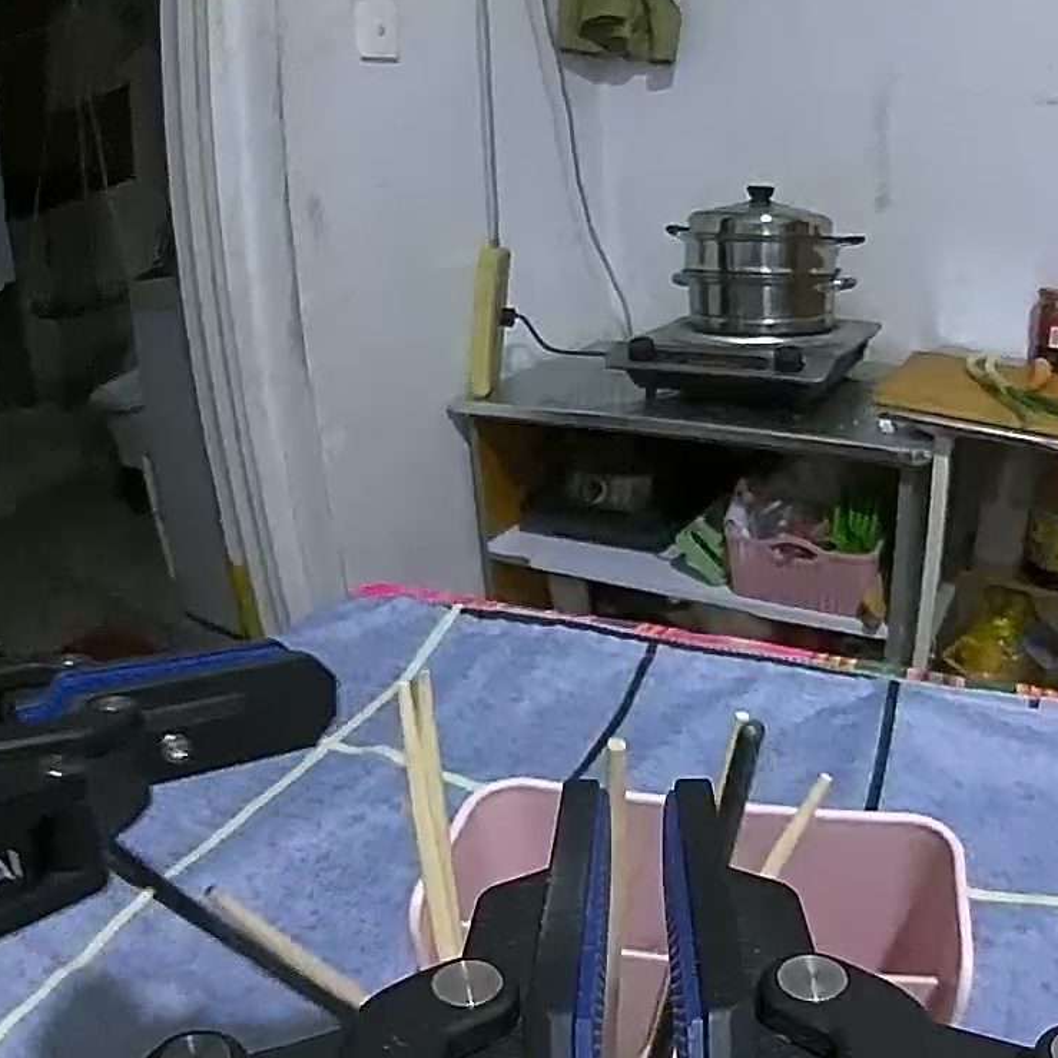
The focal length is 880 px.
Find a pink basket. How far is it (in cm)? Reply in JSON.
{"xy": [796, 573], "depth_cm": 122.6}
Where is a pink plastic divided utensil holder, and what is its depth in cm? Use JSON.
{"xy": [885, 882], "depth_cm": 25.3}
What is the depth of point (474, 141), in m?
1.250
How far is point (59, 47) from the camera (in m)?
2.056
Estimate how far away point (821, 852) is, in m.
0.255
